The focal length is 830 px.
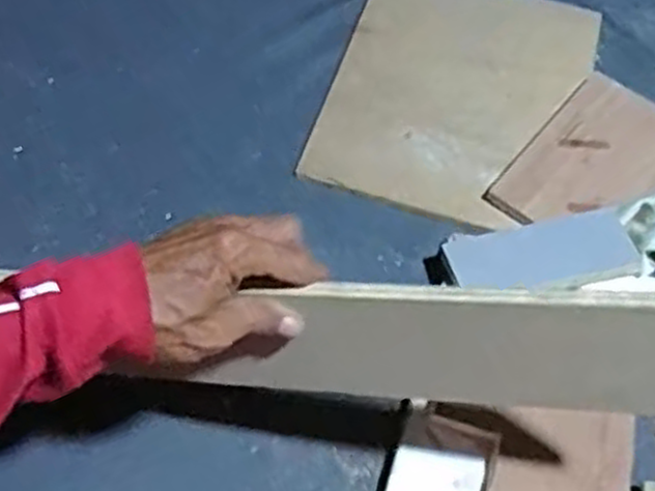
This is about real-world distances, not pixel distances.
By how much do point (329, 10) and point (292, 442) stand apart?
0.473 m

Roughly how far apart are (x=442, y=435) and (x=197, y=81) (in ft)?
1.335

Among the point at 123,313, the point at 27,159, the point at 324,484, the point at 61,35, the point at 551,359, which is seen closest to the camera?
the point at 123,313

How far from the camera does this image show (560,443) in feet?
1.964

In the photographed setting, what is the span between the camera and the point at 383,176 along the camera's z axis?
0.755m

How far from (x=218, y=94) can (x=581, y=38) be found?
37.1 cm

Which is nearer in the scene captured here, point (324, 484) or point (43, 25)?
point (324, 484)

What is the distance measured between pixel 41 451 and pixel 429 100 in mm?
471

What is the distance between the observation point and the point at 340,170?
2.470 feet

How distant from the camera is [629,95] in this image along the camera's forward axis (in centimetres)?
82.3

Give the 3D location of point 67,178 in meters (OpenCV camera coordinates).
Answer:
(-0.232, -0.060, 0.723)

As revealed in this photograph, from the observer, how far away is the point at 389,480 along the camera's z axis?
586 millimetres

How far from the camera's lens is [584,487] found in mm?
581

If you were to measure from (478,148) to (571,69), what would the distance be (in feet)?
0.449

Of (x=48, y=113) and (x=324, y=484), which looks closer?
(x=324, y=484)

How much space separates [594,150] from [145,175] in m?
0.411

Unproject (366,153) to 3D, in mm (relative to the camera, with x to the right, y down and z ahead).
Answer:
(35, -85, 764)

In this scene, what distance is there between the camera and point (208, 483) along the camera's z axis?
0.594 meters

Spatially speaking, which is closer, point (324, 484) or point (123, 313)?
point (123, 313)

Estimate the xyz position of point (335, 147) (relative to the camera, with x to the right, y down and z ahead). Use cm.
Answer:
(0.7, -9.1, 76.5)

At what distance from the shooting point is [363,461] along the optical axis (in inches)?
24.36

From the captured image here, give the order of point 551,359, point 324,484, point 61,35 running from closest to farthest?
point 551,359, point 324,484, point 61,35

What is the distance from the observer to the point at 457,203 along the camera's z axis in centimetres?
74.6
